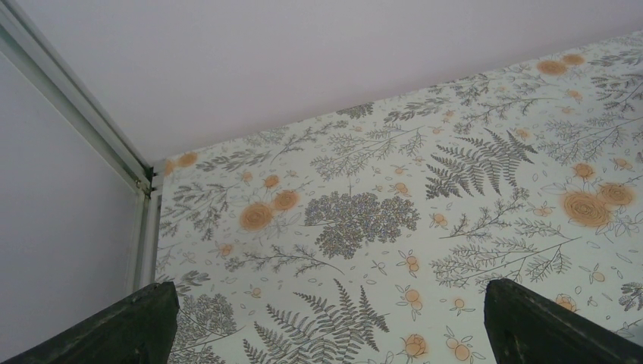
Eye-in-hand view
Checking point 204,339 against point 355,127, the one with less depth is point 204,339.
In the real scene, point 48,55 and point 355,127 are separated by 36.9 centimeters, point to point.
From the viewpoint of this photo, point 287,152 is 45.8 centimeters away.
The z-distance from the camera to point 476,236 is 34.3 centimeters.
Along the camera's viewing axis, point 48,55 is 35.2 centimeters out.
